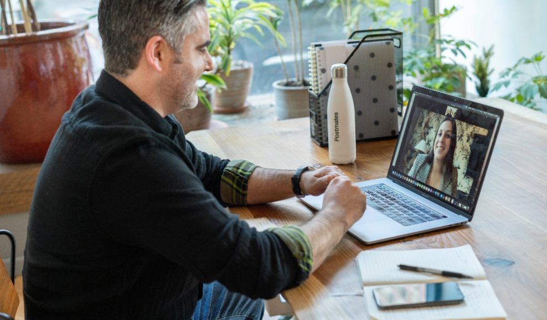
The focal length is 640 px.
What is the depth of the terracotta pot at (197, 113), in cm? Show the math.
Edge pixels: (177, 120), (212, 90)
Physical size across the view ≈ 22.6 cm
Size in pixels = √((212 - 177)² + (120 - 90)²) = 46 px
Depth = focal length · physical size / size in pixels = 640 · 22.6 / 46 = 314.4 cm
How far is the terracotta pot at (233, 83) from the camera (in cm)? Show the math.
Edge pixels: (238, 60), (227, 113)
Physical size across the view ≈ 30.6 cm
Size in pixels = √((238 - 227)² + (113 - 60)²) = 54 px
Depth = focal length · physical size / size in pixels = 640 · 30.6 / 54 = 362.7 cm
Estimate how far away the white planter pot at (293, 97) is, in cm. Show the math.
Edge pixels: (290, 80), (290, 118)
Physical size across the view ≈ 20.4 cm
Size in pixels = 118 - 80 = 38 px
Depth = focal length · physical size / size in pixels = 640 · 20.4 / 38 = 343.6 cm
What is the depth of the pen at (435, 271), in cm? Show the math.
Edge pixels: (397, 266), (473, 277)
Physical size across the view ≈ 12.9 cm
Size in pixels = √((473 - 397)² + (277 - 266)²) = 77 px
Depth = focal length · physical size / size in pixels = 640 · 12.9 / 77 = 107.2 cm
